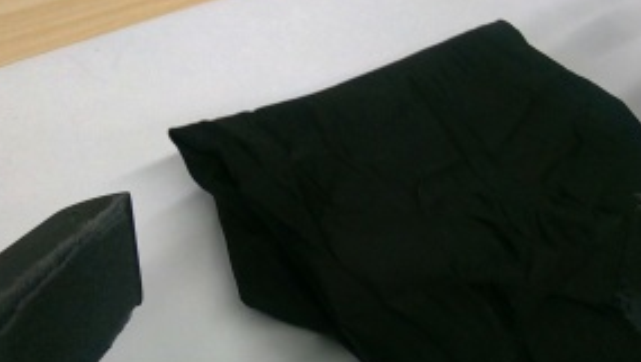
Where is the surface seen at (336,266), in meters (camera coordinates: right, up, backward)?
(0.006, -0.033, -0.189)

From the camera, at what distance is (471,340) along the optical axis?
0.582ft

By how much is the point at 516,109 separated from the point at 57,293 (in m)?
0.244

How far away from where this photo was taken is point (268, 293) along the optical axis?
0.599 feet

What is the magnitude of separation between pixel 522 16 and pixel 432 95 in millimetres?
126

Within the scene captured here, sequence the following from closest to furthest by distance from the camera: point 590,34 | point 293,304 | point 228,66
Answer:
1. point 293,304
2. point 228,66
3. point 590,34

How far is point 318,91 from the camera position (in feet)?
0.813

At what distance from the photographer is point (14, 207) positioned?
0.654 feet

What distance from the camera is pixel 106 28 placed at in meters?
0.308

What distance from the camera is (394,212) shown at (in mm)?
211

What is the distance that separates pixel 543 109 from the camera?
10.28 inches

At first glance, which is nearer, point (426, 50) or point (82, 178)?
point (82, 178)

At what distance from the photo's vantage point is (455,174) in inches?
8.91

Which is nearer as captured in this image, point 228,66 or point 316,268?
point 316,268

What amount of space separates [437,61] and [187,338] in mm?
192

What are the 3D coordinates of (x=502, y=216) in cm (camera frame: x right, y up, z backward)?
(8.1, -1.6, -21.5)

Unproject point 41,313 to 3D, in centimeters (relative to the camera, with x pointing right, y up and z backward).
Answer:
(-3.6, -1.7, -6.3)

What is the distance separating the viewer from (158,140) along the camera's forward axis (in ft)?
0.751

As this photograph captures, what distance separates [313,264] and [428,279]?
4.6 centimetres

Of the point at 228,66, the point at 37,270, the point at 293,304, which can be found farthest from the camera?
the point at 228,66

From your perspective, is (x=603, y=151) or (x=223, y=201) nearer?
(x=223, y=201)

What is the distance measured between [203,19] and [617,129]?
0.241 metres

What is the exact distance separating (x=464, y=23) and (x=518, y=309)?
19.9cm
